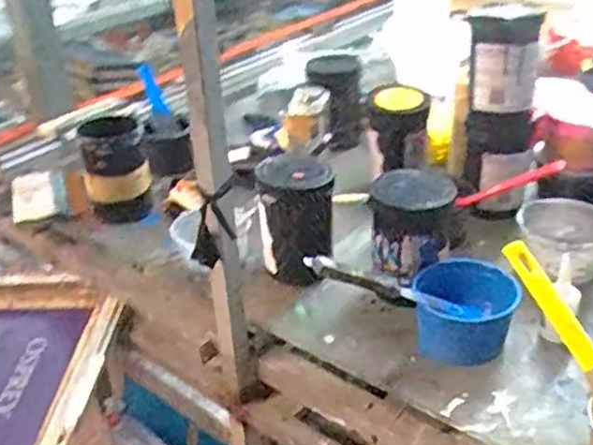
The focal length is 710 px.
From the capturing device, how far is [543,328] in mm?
907

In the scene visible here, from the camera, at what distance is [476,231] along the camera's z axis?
109.3cm

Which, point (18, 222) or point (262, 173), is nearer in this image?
point (262, 173)

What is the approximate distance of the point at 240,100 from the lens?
5.559 feet

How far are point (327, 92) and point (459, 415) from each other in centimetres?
62.4

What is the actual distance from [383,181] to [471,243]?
236 millimetres

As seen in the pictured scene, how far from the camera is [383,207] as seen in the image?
944 millimetres

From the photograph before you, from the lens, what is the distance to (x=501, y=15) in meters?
1.005

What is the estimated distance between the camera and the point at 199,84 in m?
0.796

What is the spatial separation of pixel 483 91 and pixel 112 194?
0.658m

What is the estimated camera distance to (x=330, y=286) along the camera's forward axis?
984 mm

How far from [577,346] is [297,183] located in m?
0.393

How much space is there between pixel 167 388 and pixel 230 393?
267 millimetres

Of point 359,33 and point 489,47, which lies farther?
point 359,33

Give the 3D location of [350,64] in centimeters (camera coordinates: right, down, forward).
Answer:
(10.1, -29.6, 132.0)

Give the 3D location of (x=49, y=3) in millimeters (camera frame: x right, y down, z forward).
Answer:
(-929, -824, 2657)

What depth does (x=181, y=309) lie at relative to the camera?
108.5 cm

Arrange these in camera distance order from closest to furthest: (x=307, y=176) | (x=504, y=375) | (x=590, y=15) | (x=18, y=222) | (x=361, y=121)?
(x=504, y=375) → (x=307, y=176) → (x=18, y=222) → (x=361, y=121) → (x=590, y=15)

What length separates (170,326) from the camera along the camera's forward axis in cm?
110.8

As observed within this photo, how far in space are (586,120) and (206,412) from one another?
791 mm

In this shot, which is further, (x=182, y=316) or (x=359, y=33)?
(x=359, y=33)

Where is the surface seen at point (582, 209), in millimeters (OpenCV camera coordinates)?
(415, -19, 1026)

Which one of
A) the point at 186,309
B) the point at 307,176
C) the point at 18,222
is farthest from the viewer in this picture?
the point at 18,222
